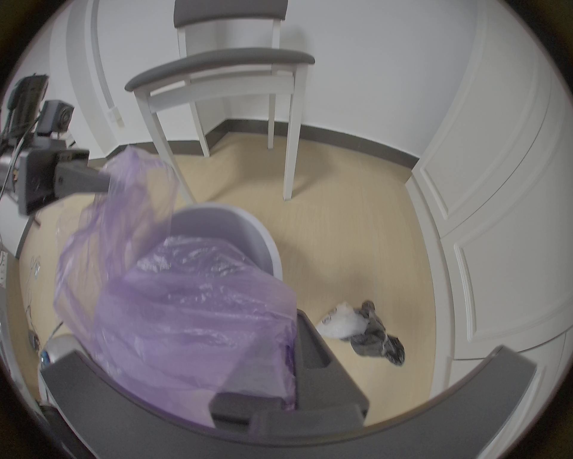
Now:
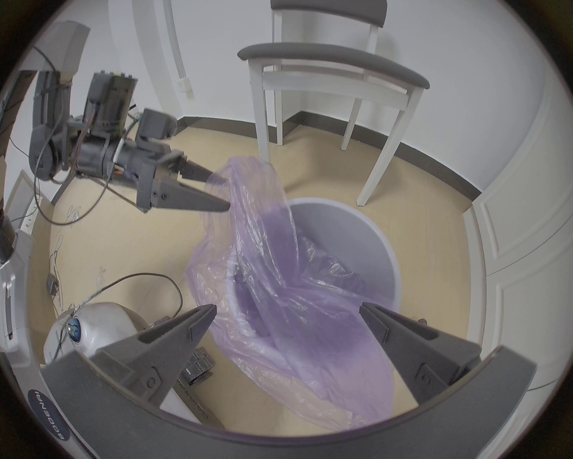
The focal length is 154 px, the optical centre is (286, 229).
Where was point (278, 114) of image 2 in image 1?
[198, 127]
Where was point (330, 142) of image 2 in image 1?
[258, 143]
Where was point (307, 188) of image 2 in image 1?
[232, 194]
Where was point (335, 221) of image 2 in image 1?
[221, 221]
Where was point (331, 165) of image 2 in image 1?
[257, 166]
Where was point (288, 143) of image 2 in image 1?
[215, 153]
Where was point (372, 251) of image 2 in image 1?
[258, 244]
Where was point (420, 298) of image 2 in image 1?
[367, 278]
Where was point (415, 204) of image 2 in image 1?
[349, 186]
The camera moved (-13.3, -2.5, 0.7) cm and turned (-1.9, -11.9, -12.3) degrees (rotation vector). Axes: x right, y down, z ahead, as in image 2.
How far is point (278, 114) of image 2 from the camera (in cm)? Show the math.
Match in image 1: (198, 127)
Lens distortion: too large to triangulate
Estimated depth ≈ 58.9 cm
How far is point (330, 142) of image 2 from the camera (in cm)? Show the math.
Match in image 1: (258, 143)
Lens distortion: too large to triangulate
Estimated depth ≈ 75.7 cm
